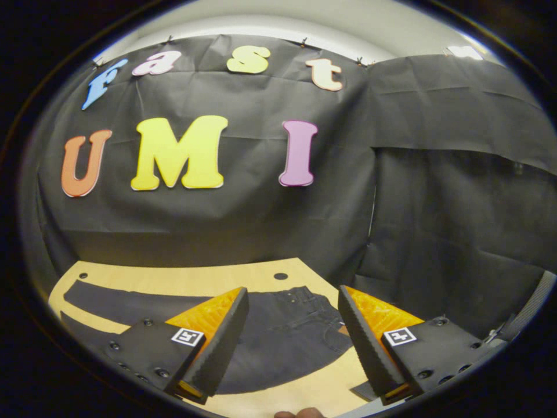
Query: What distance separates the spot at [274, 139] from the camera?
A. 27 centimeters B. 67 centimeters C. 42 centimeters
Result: B. 67 centimeters
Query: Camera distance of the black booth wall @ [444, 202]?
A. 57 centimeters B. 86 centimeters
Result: A. 57 centimeters
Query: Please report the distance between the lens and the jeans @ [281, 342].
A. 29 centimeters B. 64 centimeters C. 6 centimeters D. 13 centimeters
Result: A. 29 centimeters
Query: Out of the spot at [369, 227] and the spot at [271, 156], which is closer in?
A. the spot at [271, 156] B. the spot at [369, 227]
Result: A. the spot at [271, 156]
